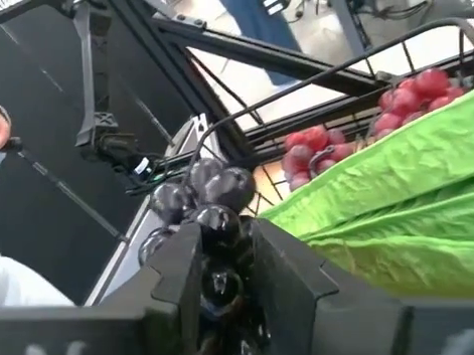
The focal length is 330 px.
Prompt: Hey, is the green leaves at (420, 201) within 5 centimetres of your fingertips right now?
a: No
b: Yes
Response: a

